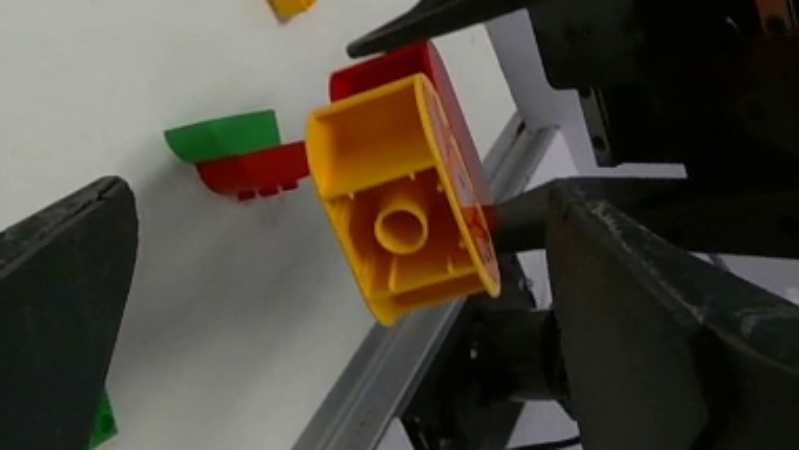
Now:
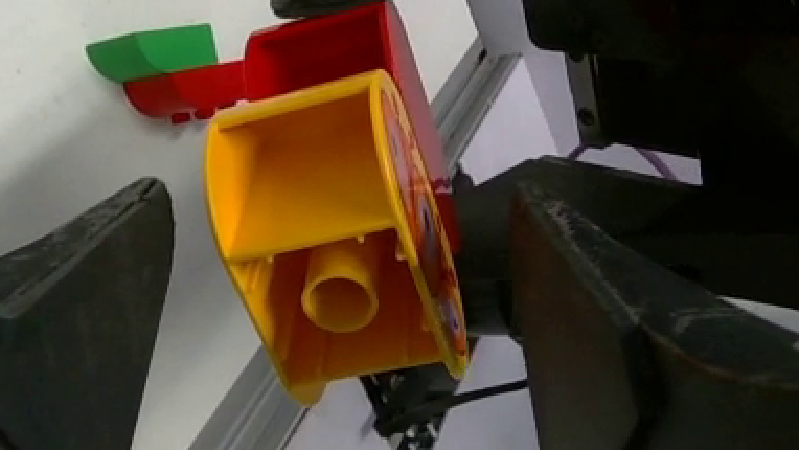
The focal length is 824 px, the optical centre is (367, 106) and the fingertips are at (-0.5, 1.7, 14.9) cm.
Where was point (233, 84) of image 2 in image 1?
[294, 162]
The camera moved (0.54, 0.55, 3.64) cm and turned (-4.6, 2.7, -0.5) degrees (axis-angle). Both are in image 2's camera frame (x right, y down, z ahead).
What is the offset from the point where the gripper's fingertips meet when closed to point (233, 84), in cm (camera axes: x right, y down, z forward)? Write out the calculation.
Same point in image 1: (294, 162)
Lens distortion: small
Without the rotation = (294, 162) rotated by (4.6, -2.7, 0.5) degrees = (255, 95)
Shift in x = 255 − 233 = 22 px
Pixels from centre = 255 − 367 = -112 px
Depth = (focal length × move right − pixels from centre × move ahead) / shift = (824 × 0.54 − (-112) × 3.64) / 22 = (444.96 − (-407.68)) / 22 = 852.64 / 22 = 38.8 cm
Right of the camera = (x − centre x) × depth / focal length = (233 − 367) × 38.8 / 824 = -6.3 cm
Down from the camera = (y − centre y) × depth / focal length = (84 − 106) × 38.8 / 824 = -1.0 cm
Offset = (right, down, depth) − fingertips = (-6.3, -1.0, 38.8) − (-0.5, 1.7, 14.9) = (-5.8, -2.7, 23.9) cm
Between the fingers? no
